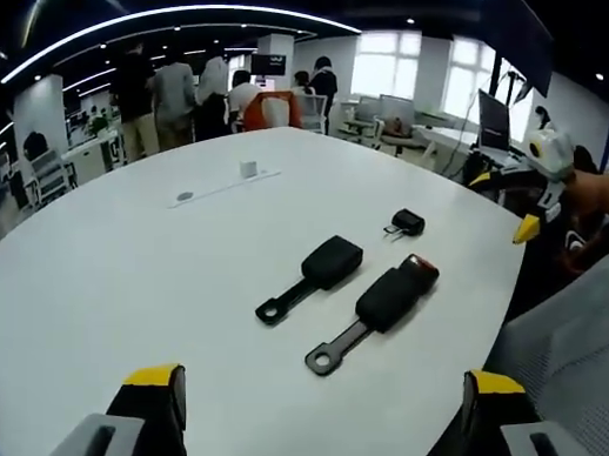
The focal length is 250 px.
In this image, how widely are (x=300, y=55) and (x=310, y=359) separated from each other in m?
6.872

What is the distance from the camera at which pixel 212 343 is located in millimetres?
226

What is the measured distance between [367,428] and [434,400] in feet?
0.244

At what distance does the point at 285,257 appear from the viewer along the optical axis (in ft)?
1.139

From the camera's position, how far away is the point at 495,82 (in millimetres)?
758

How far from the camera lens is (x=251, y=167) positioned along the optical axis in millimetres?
596

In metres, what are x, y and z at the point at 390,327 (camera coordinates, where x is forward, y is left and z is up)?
(0.247, -0.095, -0.109)

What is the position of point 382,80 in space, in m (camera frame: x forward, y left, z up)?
(4.365, -1.554, 3.126)

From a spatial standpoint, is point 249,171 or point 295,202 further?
point 249,171

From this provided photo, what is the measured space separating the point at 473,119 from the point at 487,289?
4.470m

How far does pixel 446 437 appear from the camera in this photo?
0.454 feet

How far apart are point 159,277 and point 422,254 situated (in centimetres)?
39.7

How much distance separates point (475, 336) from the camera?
0.757 ft

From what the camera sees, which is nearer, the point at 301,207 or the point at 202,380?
the point at 202,380

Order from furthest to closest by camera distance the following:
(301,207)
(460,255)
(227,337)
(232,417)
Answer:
(301,207) > (460,255) > (227,337) > (232,417)

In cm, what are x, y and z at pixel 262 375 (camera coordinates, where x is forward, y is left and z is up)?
(20.1, 4.1, -13.7)

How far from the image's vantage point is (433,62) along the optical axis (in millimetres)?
3506

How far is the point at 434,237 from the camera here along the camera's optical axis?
407mm

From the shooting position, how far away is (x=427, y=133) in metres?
1.989

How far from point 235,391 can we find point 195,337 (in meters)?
0.077

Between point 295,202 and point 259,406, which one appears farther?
point 295,202

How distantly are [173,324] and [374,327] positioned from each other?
227mm

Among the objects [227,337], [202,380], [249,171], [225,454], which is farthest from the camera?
[249,171]
